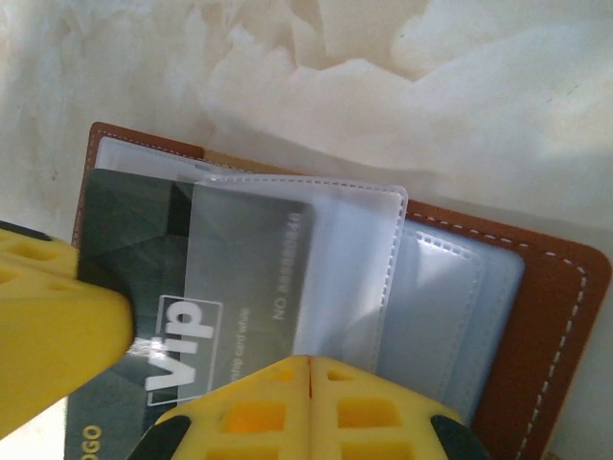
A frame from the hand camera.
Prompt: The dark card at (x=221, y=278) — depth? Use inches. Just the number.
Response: 3.6

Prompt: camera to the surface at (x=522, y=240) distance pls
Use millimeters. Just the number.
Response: 74

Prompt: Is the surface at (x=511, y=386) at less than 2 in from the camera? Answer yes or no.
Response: No

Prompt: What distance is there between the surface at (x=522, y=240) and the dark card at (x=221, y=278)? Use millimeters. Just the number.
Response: 66

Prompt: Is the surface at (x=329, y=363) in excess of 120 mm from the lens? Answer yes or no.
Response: No

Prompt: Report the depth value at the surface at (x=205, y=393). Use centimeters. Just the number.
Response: 9.6

